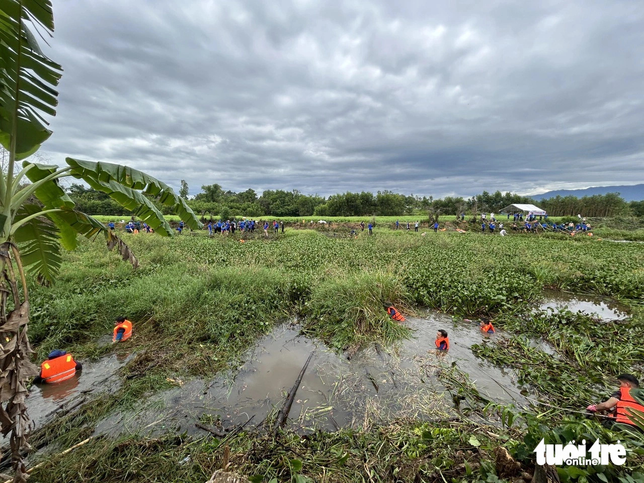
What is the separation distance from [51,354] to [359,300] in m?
6.00

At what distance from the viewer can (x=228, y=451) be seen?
2.13 metres

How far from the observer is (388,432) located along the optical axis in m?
3.20

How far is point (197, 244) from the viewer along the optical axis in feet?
55.1

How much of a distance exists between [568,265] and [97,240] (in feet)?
78.0

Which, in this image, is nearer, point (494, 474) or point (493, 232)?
point (494, 474)

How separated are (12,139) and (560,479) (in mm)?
5063

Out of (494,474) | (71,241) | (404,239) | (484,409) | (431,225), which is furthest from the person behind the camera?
(431,225)

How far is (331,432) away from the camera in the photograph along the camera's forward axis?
338cm

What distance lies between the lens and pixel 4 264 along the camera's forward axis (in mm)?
2041

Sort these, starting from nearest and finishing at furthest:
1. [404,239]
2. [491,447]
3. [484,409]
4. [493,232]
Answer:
1. [491,447]
2. [484,409]
3. [404,239]
4. [493,232]

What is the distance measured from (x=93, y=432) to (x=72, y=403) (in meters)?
1.00

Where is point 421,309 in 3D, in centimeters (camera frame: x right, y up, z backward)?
(301, -205, -767)

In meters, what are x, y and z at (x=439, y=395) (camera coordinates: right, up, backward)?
(1.85, -2.41, -3.96)

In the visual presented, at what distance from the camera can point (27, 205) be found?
303cm

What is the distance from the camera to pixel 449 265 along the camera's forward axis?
10305 millimetres

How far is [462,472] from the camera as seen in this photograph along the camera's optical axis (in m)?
2.35

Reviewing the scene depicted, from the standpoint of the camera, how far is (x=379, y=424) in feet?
11.4

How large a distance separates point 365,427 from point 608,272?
11.5 meters

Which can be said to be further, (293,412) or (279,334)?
(279,334)

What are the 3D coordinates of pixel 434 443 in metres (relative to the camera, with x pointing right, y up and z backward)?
(1.24, -2.23, -2.80)

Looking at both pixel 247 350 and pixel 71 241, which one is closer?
pixel 71 241

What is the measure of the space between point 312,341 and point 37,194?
17.4 ft
